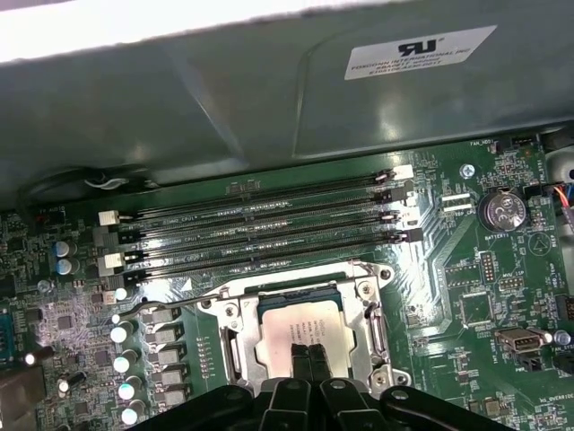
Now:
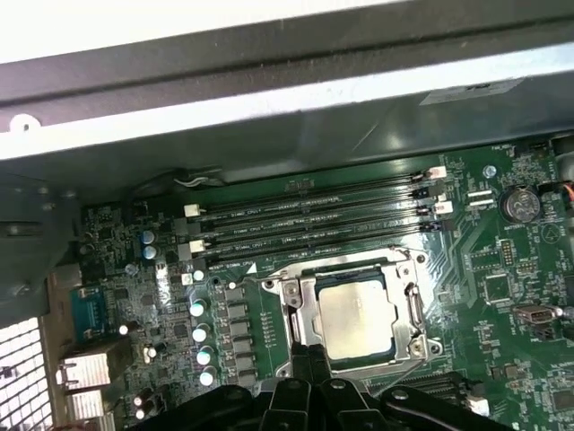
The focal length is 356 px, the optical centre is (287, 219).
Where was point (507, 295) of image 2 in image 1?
[487, 317]
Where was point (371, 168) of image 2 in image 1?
[327, 167]
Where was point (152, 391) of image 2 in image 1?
[69, 430]
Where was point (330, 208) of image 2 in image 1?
[278, 215]
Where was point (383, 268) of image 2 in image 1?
[339, 285]
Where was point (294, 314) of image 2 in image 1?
[234, 340]
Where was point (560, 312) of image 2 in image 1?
[549, 339]
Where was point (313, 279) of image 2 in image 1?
[255, 299]
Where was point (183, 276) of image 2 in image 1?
[106, 294]
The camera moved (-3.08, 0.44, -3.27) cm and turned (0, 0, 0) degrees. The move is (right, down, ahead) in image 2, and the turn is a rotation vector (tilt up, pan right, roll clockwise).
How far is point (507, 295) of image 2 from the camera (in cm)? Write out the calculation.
Same point in image 1: (487, 317)
Lens distortion: small
Without the rotation = (487, 317) rotated by (0, 0, 0) degrees = (487, 317)
Parallax in y = 317 - 295 = 22 px
Pixels from centre = 317 - 219 = 98 px
Depth = (focal length * move down - pixels from centre * move ahead) / parallax = (356 * 0.44 - 98 * (-3.27)) / 22 = (156.64 - (-320.46)) / 22 = 477.1 / 22 = 21.7 cm
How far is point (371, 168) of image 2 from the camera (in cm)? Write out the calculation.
Same point in image 1: (327, 167)
Lens distortion: small
Without the rotation = (327, 167) rotated by (0, 0, 0) degrees = (327, 167)
Parallax in x = 327 - 371 = -44 px
Pixels from centre = 327 - 287 = 40 px
Depth = (focal length * move right - pixels from centre * move ahead) / parallax = (356 * (-3.08) - 40 * (-3.27)) / (-44) = (-1096.48 - (-130.8)) / (-44) = -965.68 / (-44) = 21.9 cm
